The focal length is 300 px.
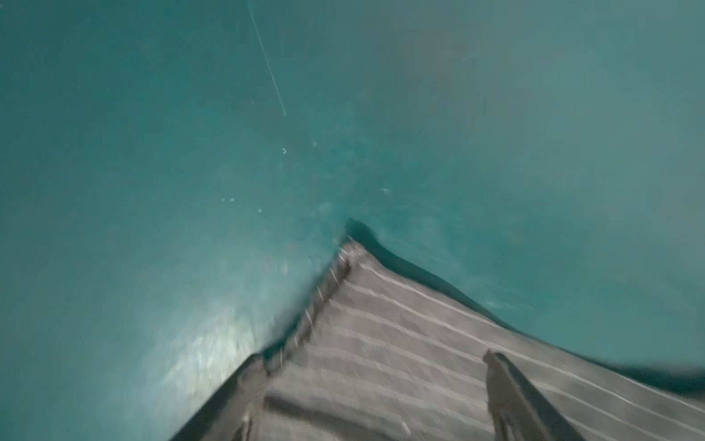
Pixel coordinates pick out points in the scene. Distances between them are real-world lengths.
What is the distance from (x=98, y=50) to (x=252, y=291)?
0.136 metres

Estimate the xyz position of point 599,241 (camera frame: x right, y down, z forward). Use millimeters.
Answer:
(152, 12, 174)

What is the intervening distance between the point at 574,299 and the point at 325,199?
16.2 cm

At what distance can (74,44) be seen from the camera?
6.09 inches

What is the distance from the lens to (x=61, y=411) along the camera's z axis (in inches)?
7.15

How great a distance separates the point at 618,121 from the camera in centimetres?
16.5

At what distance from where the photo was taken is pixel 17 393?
18.1 cm

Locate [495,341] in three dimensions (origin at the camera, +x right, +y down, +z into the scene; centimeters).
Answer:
(8.7, 6.8, 18.0)

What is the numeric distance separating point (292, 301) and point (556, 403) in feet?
0.573

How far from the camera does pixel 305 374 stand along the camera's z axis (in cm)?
17.5

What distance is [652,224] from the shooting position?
0.174 metres

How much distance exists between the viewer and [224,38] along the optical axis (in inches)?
6.09

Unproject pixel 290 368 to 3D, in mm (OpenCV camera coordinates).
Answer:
(-33, 76, 173)

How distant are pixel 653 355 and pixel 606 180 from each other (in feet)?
0.374

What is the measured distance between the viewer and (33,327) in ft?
0.575

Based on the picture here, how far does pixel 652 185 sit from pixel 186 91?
272mm

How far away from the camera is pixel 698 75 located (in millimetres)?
162

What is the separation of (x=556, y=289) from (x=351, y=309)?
125 mm
